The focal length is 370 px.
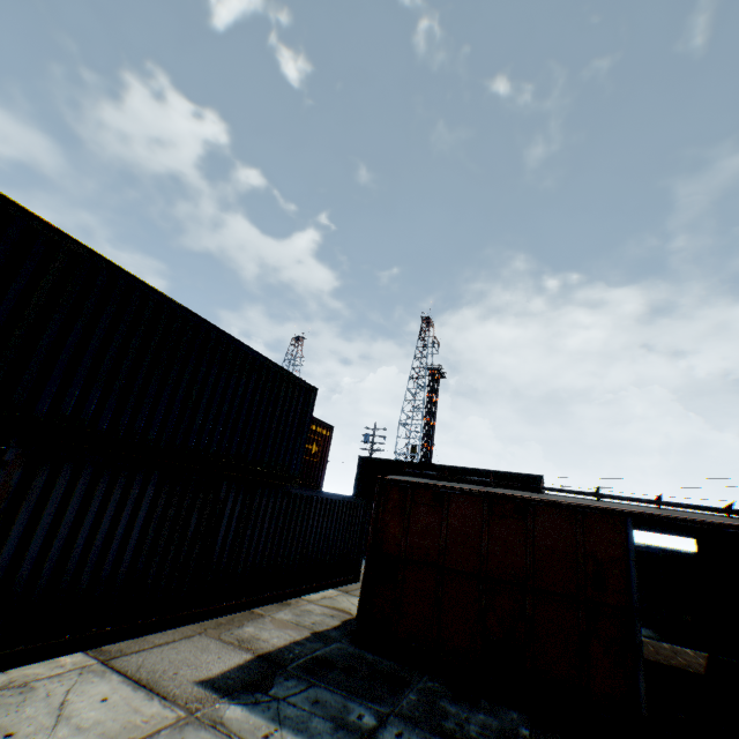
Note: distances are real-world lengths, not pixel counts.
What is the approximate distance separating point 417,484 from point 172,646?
5.50 metres

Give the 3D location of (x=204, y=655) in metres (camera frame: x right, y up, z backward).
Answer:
(-2.84, -4.93, -6.38)

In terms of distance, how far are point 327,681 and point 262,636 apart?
6.73ft

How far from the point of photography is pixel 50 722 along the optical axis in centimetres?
420

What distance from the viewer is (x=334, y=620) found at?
929 centimetres

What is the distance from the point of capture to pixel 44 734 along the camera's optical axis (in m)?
4.00

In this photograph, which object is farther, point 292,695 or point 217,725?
point 292,695

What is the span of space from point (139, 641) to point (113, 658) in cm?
75

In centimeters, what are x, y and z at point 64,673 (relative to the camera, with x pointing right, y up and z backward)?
(-427, -425, -516)

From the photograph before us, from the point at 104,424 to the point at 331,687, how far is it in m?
5.71

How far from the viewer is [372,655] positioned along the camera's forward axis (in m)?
7.56

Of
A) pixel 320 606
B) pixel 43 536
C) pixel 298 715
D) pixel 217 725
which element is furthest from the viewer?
pixel 320 606

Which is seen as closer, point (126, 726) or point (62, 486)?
point (126, 726)

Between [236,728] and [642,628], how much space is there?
54.6 feet

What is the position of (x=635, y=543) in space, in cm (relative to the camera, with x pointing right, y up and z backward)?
(2598, -1696, -3606)

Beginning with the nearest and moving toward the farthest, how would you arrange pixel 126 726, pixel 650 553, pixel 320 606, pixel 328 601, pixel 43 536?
pixel 126 726, pixel 43 536, pixel 320 606, pixel 328 601, pixel 650 553

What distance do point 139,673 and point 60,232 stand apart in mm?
6710

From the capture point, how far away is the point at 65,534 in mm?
5691

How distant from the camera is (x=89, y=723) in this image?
4.29m

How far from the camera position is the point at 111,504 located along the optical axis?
629 centimetres

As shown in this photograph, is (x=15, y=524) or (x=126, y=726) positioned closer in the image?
(x=126, y=726)

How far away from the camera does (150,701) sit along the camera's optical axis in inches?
192

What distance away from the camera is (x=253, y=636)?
24.6 ft
